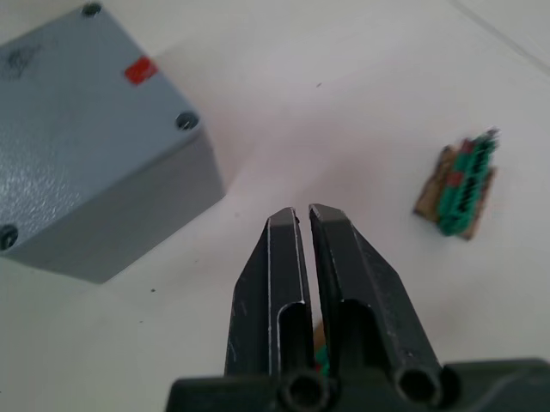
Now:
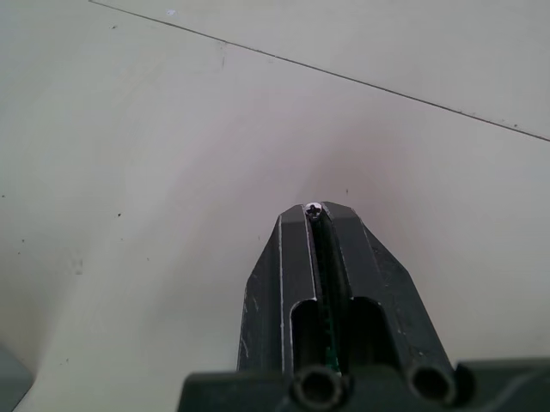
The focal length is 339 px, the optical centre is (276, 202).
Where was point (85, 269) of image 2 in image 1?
[293, 123]
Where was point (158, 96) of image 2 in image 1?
[364, 23]
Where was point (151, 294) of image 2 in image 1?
[338, 155]
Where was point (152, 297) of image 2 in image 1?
[339, 156]
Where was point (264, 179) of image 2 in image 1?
[432, 112]
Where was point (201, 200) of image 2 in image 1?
[384, 108]
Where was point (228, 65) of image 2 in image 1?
[423, 19]
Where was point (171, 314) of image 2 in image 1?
[350, 171]
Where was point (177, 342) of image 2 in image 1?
[352, 188]
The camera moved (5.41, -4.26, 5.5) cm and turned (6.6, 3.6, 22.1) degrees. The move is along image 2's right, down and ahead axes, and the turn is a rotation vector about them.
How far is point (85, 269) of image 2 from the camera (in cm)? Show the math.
Match in image 1: (293, 123)
Lens distortion: small
Without the rotation = (293, 123) rotated by (-6.6, -3.6, -22.1) degrees = (249, 166)
Parallax in x = 249 - 85 = 164 px
Pixels from centre = 249 - 276 = -27 px
Depth = (focal length * move right - pixels from centre * move ahead) / parallax = (339 * 5.41 - (-27) * 5.5) / 164 = (1833.99 - (-148.5)) / 164 = 1982.49 / 164 = 12.1 cm
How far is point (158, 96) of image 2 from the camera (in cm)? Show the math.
Match in image 1: (364, 23)
Lens distortion: small
Without the rotation = (364, 23) rotated by (-6.6, -3.6, -22.1) degrees = (276, 56)
Parallax in x = 276 - 158 = 118 px
Pixels from centre = 276 - 276 = 0 px
Depth = (focal length * move right - pixels from centre * move ahead) / parallax = (339 * 5.41 - 0 * 5.5) / 118 = (1833.99 - 0) / 118 = 1833.99 / 118 = 15.5 cm
